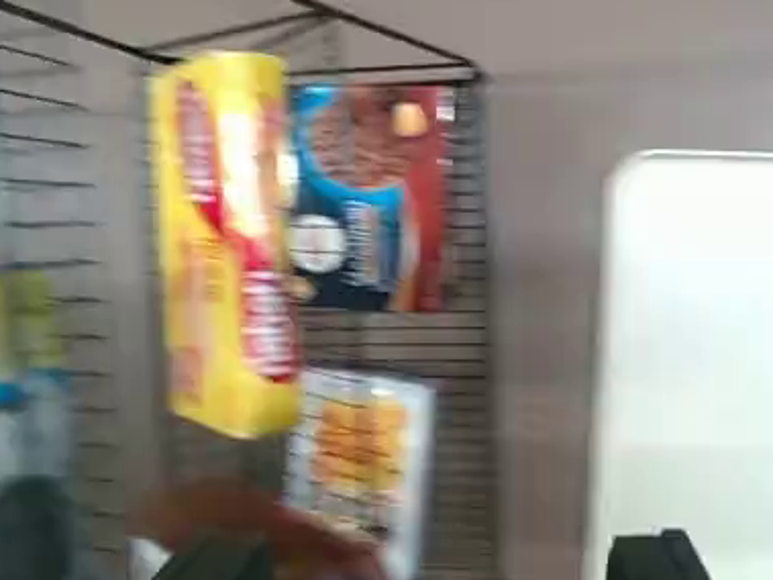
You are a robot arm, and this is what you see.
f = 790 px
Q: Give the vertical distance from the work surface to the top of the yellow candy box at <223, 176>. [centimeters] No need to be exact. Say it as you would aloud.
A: twenty-one centimetres
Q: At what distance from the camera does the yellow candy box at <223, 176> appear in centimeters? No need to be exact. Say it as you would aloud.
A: forty-two centimetres
